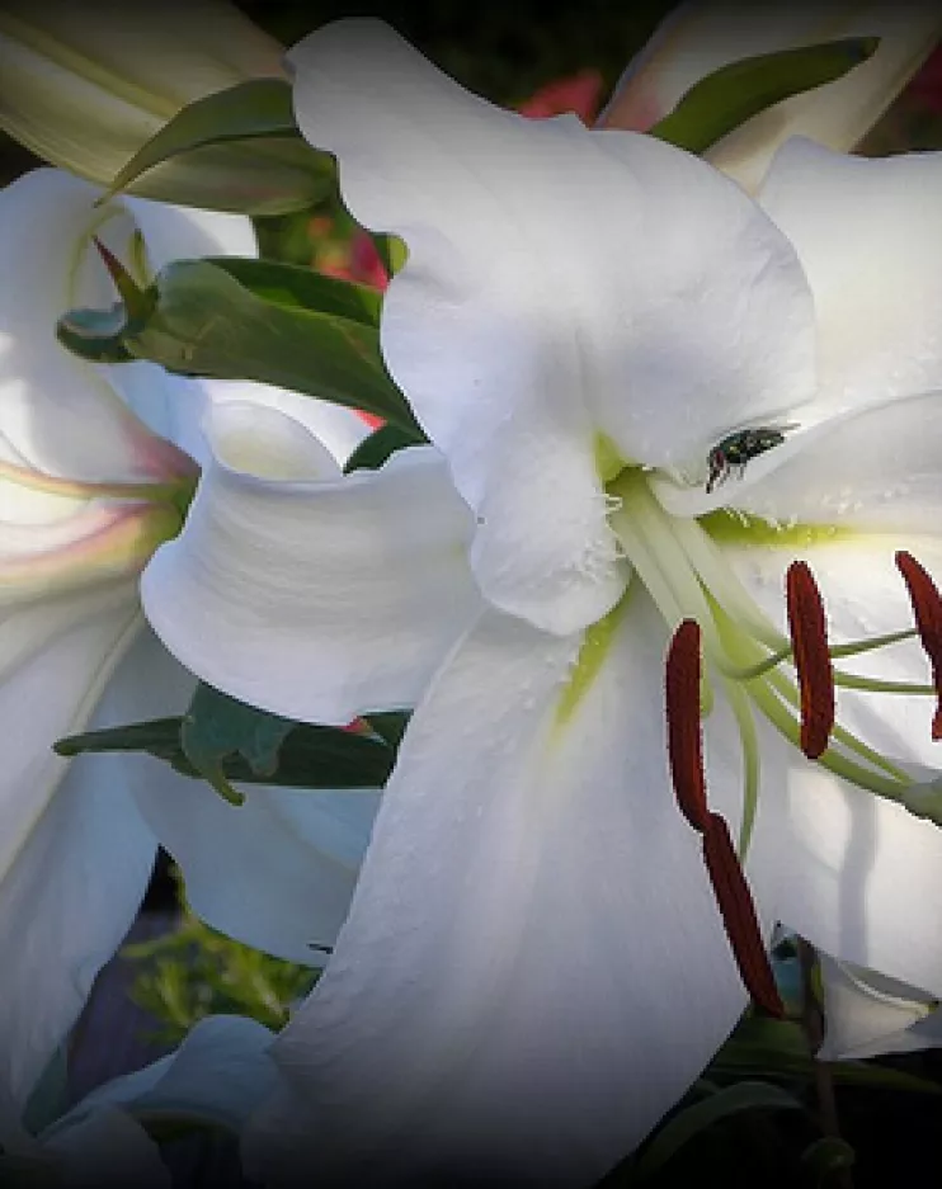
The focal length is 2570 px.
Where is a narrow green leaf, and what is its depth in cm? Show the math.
Position in the image: (229, 768)
Edge pixels: (59, 740), (391, 765)
Span in the image = sqrt((391 - 59)^2 + (765 - 740)^2) = 333 px
Physical span ≈ 3.4 cm
Distance = focal length * physical span / span in the image = 2570 * 3.4 / 333 = 26.2 cm
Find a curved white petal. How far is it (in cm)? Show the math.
Position in the image: (550, 305)
Edge pixels: (352, 20), (656, 462)
Span in the image = sqrt((656 - 352)^2 + (462 - 20)^2) = 536 px
Physical span ≈ 4.5 cm
Distance = focal length * physical span / span in the image = 2570 * 4.5 / 536 = 21.6 cm
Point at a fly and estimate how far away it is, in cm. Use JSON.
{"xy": [742, 451], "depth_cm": 23.7}
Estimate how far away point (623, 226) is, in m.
0.214
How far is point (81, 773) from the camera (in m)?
0.265
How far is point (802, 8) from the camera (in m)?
0.239
